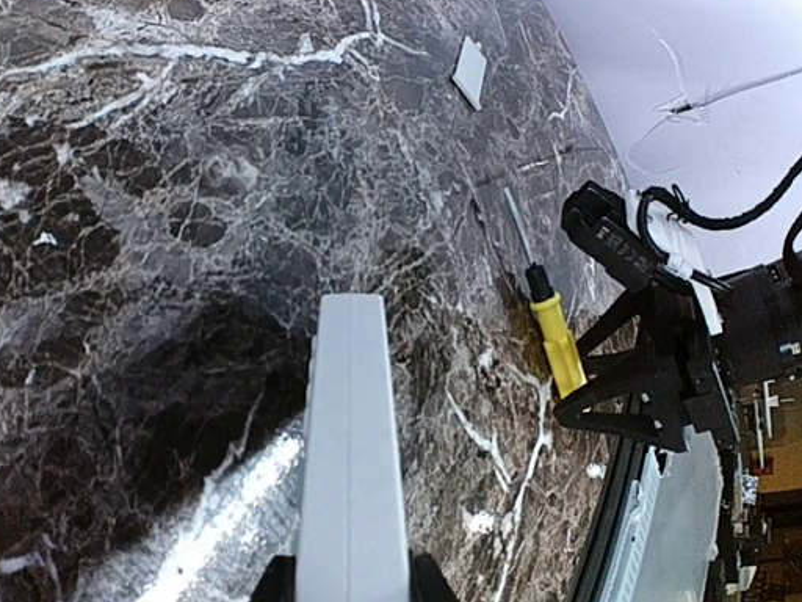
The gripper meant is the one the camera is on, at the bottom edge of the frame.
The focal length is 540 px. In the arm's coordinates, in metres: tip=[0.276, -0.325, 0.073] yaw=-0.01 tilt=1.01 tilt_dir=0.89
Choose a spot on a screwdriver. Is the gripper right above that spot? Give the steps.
Screwdriver: at (547, 301)
Where the gripper would land: (194, 537)
Offset right in the image ≈ 0.204 m
Offset up in the image ≈ 0.104 m
Image right, in the arm's axes = (cos(yaw), sin(yaw)) = (cos(-0.01), sin(-0.01)) = (1.000, -0.010)
Image up, in the arm's axes = (-sin(yaw), cos(yaw)) = (0.010, 1.000)
Move = offset right · image right + offset up · image up = 0.204 · (1.000, -0.010) + 0.104 · (0.010, 1.000) = (0.205, 0.102) m
New position = tip + move = (0.276, -0.325) + (0.205, 0.102) = (0.481, -0.223) m
Length of the move = √(0.205² + 0.102²) = 0.229 m
Lined up (within 0.02 m)? 0.229 ≥ 0.02, so no
